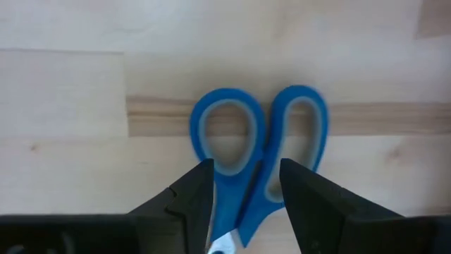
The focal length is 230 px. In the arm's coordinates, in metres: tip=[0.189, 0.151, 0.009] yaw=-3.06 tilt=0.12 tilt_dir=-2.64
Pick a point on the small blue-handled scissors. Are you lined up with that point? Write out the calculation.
Small blue-handled scissors: pixel (258, 151)
Spot straight below the gripper: (240, 148)
Offset right in the image ≈ 0.009 m
Offset up in the image ≈ 0.000 m
Image right, in the arm's axes = (cos(yaw), sin(yaw)) = (cos(-3.06), sin(-3.06)) = (-0.997, -0.082)
Image up, in the arm's axes = (-sin(yaw), cos(yaw)) = (0.082, -0.997)
Move = offset right * image right + offset up * image up = 0.009 * (-0.997, -0.082) + 0.000 * (0.082, -0.997) = (-0.009, -0.001) m
Target = tip + move = (0.189, 0.151) + (-0.009, -0.001) = (0.180, 0.150) m
Distance to move = sqrt((-0.009)^2 + (-0.001)^2) = 0.009 m
Lined up (within 0.02 m)? 0.009 < 0.02, so yes
